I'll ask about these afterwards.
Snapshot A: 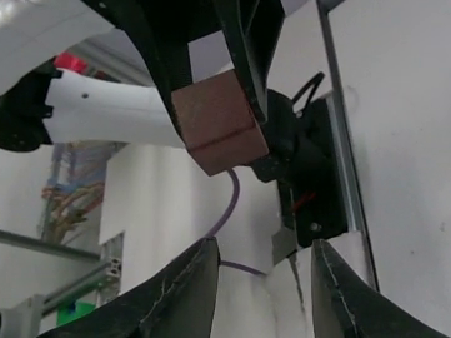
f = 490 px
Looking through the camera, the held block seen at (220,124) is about 8.0 in away.
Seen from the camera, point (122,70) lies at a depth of 33.6 in.
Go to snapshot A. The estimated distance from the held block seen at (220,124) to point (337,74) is 19.8 in.
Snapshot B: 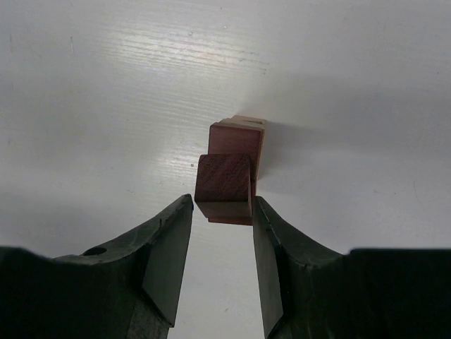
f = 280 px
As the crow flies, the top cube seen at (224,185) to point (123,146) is 6.9 in.
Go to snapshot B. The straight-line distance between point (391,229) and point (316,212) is 2.9 in.
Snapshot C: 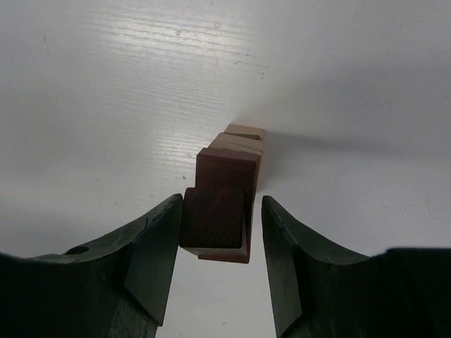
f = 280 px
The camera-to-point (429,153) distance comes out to 8.6 in.
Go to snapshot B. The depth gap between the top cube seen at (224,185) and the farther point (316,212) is 5.0 in.
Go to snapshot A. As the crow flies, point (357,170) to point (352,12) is 10.0 in.
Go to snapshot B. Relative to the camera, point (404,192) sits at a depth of 10.1 in.
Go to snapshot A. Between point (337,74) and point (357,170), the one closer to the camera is point (357,170).
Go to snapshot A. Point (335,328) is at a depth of 3.2 in.
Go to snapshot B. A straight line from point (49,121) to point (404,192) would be 14.2 in long.
